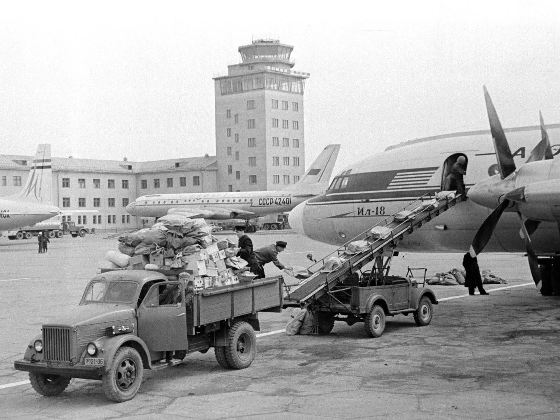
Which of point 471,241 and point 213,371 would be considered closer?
point 213,371

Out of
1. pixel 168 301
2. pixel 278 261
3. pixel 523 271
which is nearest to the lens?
pixel 168 301

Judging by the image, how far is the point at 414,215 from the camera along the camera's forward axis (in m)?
16.6

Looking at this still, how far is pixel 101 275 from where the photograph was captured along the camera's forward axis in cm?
1098

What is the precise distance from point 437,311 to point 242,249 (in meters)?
5.64

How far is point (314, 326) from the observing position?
48.2 ft

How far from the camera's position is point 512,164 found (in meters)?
14.4

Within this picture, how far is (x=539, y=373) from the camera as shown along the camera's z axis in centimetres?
1059

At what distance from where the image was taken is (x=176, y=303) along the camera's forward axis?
1069 centimetres

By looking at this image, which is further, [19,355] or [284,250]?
[284,250]

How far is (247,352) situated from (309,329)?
328 centimetres

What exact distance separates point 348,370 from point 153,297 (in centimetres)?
355

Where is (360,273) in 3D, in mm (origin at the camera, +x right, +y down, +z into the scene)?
(2239, 1788, 18203)

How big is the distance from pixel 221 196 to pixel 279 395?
209 feet

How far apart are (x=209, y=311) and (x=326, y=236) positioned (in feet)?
33.0

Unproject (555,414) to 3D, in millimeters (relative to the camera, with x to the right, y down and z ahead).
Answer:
(3505, 2605, 8320)

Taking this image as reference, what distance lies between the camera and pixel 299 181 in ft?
228

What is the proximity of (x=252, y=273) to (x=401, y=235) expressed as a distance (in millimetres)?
5208

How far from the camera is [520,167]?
41.9 ft

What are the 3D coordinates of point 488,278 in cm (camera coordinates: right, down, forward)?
(778, 257, 2437)

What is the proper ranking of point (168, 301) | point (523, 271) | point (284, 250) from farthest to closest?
1. point (284, 250)
2. point (523, 271)
3. point (168, 301)

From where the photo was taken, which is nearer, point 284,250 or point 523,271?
point 523,271

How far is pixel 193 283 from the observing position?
10966mm
